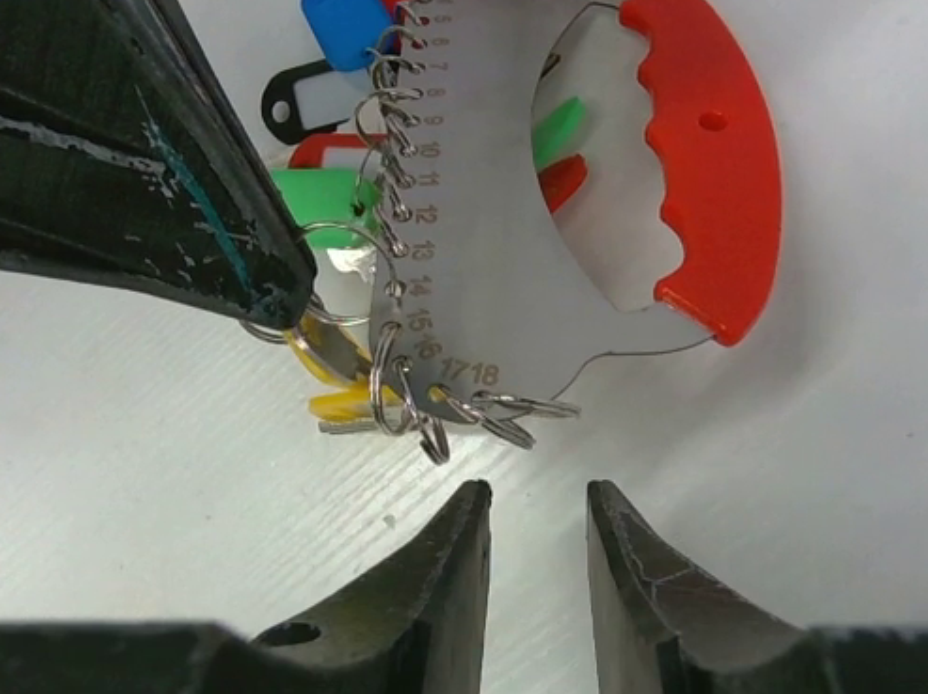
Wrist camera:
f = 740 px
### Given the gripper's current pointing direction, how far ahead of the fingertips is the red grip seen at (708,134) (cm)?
Approximately 7.5 cm

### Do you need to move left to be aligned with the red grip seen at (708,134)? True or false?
False

